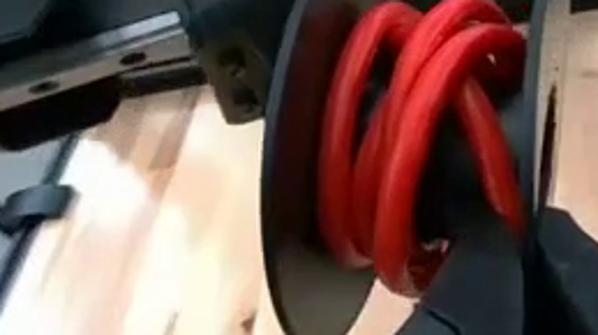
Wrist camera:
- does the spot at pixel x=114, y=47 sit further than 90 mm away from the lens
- Yes
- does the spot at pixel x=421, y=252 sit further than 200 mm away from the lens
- No
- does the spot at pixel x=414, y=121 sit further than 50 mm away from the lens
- Yes
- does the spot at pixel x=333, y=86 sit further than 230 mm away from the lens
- No
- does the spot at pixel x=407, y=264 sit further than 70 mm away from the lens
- Yes
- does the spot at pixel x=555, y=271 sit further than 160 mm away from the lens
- No
